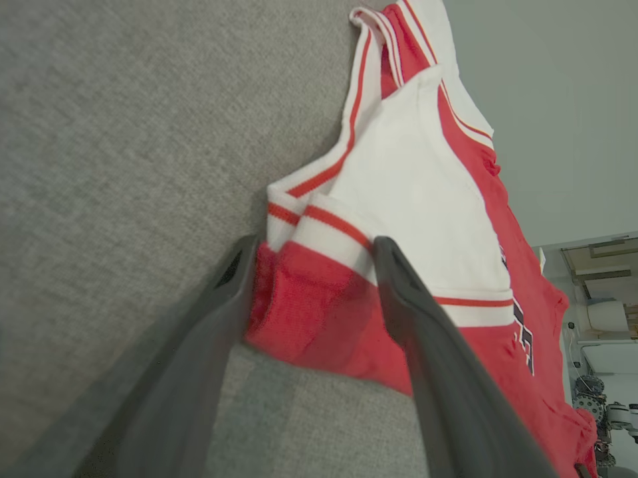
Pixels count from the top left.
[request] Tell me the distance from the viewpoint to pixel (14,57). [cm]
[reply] 6.1 cm
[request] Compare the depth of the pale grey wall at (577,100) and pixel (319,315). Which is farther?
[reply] The pale grey wall at (577,100)
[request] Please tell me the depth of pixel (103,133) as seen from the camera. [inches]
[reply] 2.8 in
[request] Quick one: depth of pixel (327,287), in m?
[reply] 0.092 m
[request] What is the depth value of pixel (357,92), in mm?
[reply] 147 mm
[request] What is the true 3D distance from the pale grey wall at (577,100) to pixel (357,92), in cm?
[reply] 60.5 cm
